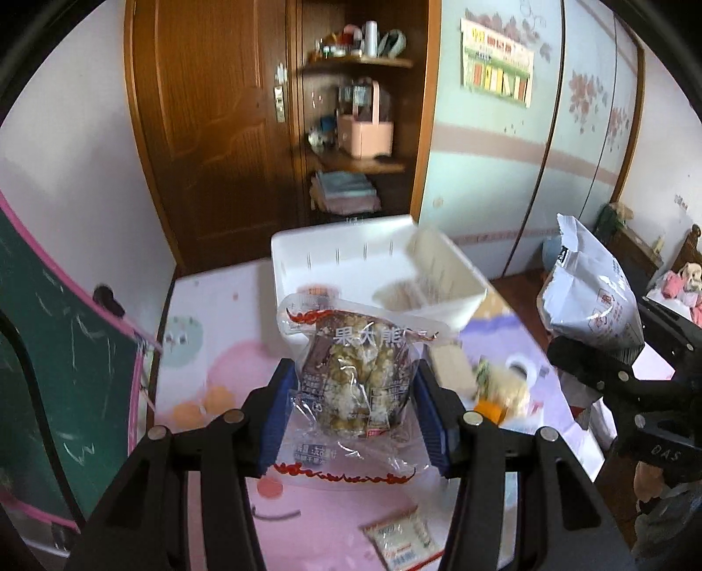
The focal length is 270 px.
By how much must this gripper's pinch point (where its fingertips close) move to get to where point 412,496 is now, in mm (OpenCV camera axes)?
(78, 208, 129)

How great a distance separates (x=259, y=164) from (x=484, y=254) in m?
1.335

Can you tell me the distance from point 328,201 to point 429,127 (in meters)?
0.579

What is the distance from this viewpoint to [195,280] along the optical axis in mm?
529

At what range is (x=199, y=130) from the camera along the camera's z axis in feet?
3.425

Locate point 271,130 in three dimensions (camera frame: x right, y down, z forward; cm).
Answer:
(-40.6, -87.5, 117.7)

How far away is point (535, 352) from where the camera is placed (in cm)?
40.1

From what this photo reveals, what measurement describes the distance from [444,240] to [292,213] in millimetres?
1272

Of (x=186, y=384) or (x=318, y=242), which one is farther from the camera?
(x=318, y=242)

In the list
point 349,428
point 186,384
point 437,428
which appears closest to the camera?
point 437,428

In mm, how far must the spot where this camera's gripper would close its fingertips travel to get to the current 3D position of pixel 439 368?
269

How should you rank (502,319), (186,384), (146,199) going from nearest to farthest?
(186,384), (502,319), (146,199)

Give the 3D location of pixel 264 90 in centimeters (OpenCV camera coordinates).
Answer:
(-42.1, -103.7, 100.6)

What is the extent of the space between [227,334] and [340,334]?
393 mm

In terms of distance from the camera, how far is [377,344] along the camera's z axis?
0.100 meters

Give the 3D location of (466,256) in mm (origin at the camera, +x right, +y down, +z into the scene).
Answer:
(623, -219, 1326)

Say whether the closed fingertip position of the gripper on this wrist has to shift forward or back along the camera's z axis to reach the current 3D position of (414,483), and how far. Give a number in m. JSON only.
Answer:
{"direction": "forward", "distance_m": 0.141}

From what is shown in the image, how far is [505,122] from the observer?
807mm

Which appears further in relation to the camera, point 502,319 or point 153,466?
point 502,319

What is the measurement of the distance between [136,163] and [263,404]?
5.170 ft

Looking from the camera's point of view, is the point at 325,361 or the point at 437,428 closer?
the point at 437,428

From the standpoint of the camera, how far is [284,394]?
0.307ft

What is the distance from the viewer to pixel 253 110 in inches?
42.17

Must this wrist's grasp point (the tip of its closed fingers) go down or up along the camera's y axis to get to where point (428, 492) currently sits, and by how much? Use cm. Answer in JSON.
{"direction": "down", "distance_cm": 20.6}

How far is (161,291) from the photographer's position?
125.8 cm

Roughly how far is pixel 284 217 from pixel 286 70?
0.885 m

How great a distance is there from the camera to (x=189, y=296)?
1.620 ft
